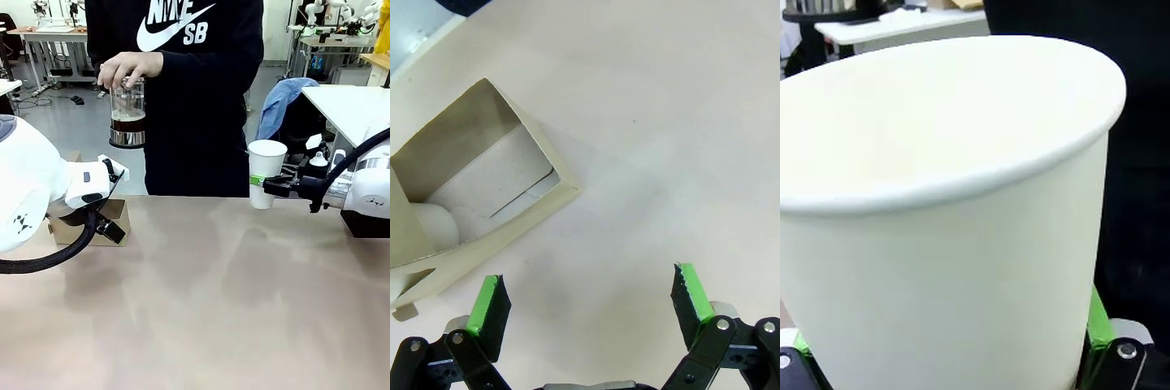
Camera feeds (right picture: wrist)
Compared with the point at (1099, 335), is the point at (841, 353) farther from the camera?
nope

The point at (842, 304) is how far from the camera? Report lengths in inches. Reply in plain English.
Relative to the camera, the point at (842, 304) sits at a depth of 2.7 inches.

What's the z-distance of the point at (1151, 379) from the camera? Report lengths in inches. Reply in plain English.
The photo places the point at (1151, 379) at a depth of 3.6 inches.

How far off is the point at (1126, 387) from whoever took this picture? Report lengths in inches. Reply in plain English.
The range from the camera to the point at (1126, 387) is 3.5 inches.

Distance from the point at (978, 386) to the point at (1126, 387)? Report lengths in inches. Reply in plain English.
distance from the point at (1126, 387) to the point at (978, 386) is roughly 1.3 inches

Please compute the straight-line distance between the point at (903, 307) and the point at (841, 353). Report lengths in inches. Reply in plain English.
As the crow flies, the point at (903, 307) to the point at (841, 353) is 0.9 inches.

